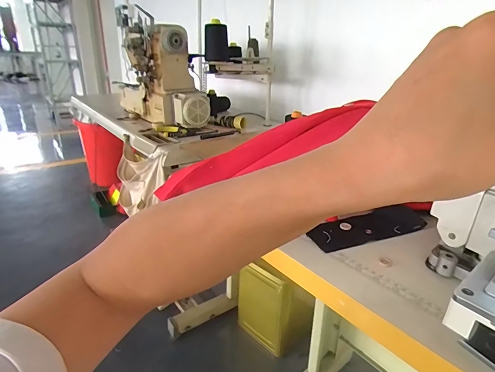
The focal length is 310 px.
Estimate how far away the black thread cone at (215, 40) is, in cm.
88.6
